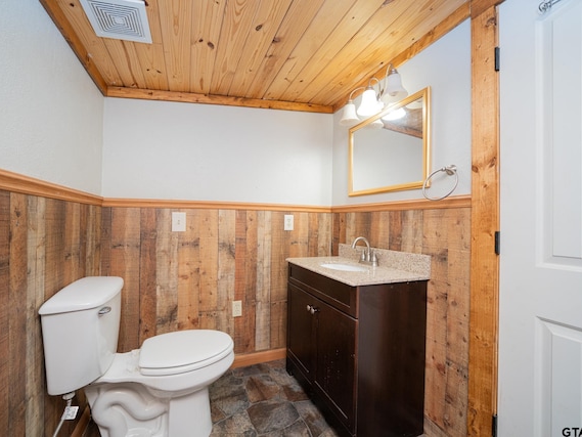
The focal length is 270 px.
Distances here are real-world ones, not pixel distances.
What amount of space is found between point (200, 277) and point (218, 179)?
760 millimetres

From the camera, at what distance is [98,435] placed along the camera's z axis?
142 centimetres

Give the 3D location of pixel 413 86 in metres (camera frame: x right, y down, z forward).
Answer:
(0.67, -0.73, 1.51)

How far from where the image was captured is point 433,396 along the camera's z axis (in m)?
1.36

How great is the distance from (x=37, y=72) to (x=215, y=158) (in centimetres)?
113

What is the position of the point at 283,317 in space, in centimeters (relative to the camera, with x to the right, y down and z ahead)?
(-6, 81, 221)

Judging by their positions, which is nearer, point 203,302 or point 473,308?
point 473,308

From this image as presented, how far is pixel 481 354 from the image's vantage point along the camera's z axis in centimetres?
115

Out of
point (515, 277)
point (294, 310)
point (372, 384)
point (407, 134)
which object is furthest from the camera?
point (294, 310)

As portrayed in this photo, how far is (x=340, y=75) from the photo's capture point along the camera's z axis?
1815 mm

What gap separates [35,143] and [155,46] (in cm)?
82

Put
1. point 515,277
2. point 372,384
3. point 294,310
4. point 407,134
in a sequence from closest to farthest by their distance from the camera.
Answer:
1. point 515,277
2. point 372,384
3. point 407,134
4. point 294,310

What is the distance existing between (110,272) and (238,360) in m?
1.13

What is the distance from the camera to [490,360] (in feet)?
3.67

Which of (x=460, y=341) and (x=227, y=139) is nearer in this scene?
(x=460, y=341)

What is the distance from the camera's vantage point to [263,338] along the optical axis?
7.10 ft

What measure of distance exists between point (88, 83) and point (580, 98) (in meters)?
2.29

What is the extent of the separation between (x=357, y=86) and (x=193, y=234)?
1.61 metres

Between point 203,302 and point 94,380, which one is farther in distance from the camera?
point 203,302

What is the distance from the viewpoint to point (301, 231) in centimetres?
227

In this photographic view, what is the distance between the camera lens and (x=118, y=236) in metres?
1.85

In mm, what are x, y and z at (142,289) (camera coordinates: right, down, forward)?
(-1058, 501, 1890)

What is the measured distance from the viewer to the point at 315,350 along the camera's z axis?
1.60 meters
